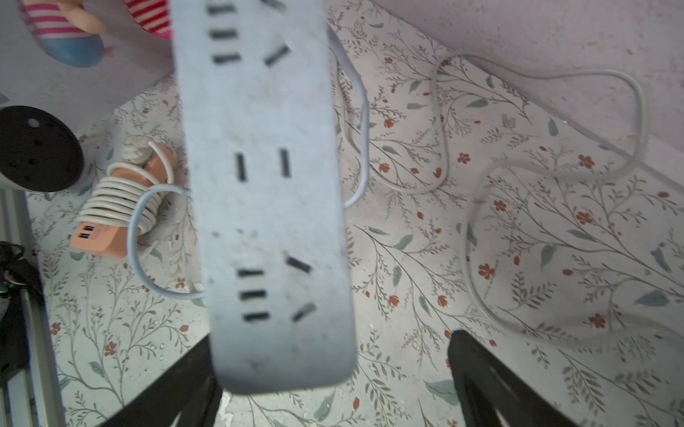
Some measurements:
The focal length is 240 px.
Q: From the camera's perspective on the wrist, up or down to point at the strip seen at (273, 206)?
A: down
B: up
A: B
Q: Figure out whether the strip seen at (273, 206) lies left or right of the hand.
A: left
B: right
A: A
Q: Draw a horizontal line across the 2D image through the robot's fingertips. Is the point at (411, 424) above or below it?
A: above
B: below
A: B
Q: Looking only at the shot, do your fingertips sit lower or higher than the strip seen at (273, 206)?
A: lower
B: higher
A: A
